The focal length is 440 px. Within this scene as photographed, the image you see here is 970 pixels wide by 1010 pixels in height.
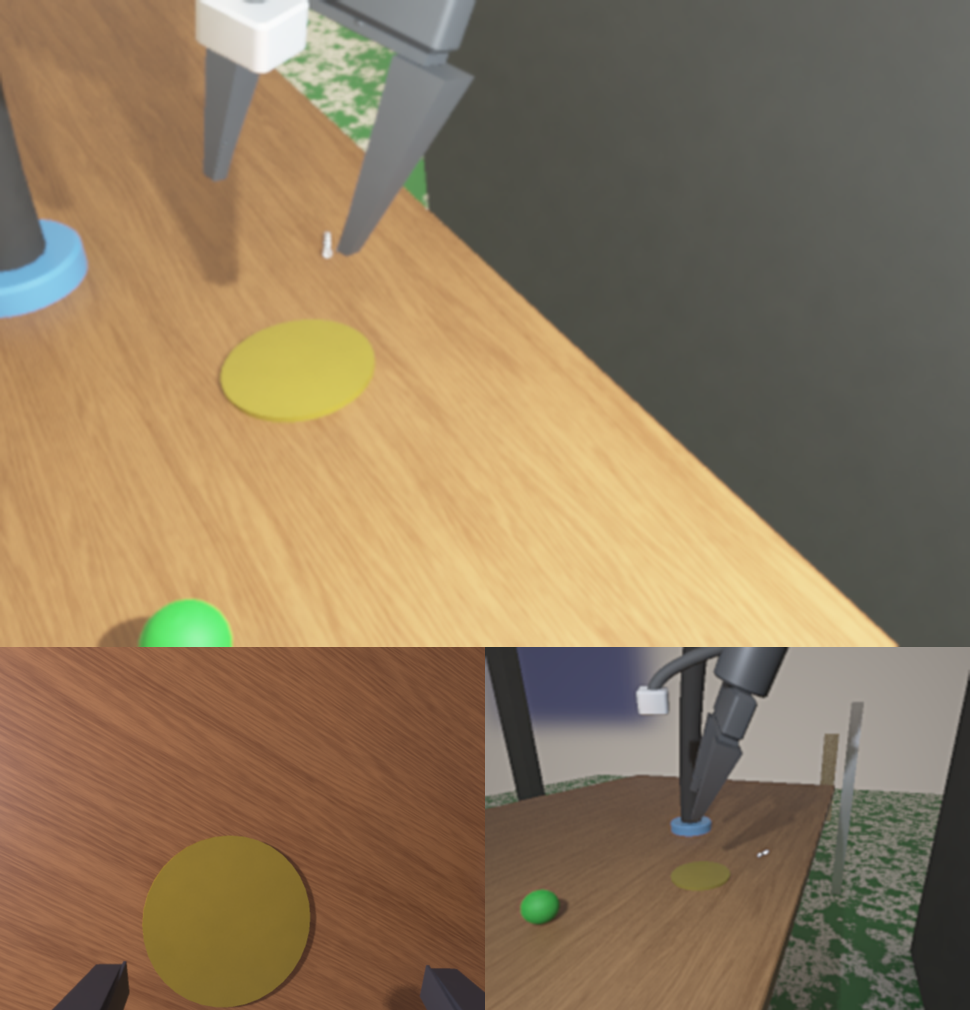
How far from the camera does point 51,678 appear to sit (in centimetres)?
21.7

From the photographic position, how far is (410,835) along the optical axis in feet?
0.877

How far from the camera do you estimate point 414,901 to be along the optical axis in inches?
10.52

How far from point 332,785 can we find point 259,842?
5.6 centimetres

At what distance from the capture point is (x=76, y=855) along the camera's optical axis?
219mm

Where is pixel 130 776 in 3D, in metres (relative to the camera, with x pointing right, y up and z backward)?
(-0.057, 0.027, -0.226)

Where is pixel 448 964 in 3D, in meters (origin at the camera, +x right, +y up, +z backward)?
(0.128, -0.085, -0.273)

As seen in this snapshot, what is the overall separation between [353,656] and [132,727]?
13.3 cm

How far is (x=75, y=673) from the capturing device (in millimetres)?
220

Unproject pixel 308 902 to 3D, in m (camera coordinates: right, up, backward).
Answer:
(0.037, -0.041, -0.245)

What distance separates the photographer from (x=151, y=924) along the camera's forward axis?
8.79 inches

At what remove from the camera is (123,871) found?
8.82 inches

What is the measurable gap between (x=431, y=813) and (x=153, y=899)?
0.568 ft

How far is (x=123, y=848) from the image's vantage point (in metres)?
0.224

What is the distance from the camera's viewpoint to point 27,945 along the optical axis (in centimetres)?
21.2

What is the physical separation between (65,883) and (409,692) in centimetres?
22.2
